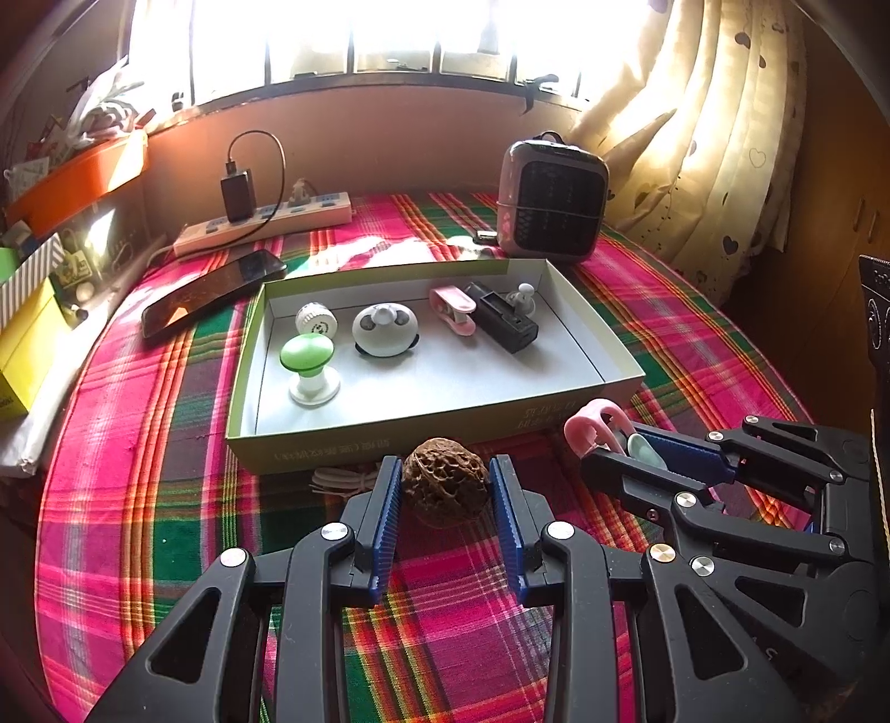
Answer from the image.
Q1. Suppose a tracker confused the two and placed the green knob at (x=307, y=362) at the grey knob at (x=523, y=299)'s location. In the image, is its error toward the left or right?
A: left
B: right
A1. B: right

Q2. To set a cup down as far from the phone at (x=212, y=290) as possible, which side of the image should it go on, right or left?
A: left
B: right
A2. B: right

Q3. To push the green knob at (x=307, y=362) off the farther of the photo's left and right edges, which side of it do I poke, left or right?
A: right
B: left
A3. B: left

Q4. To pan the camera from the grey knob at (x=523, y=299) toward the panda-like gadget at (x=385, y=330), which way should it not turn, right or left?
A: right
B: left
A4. A: right

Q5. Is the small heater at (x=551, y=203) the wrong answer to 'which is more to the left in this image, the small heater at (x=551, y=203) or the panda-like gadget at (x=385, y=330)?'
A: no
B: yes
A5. B: yes

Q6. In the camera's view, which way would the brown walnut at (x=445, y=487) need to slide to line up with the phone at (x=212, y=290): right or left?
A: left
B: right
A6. A: left

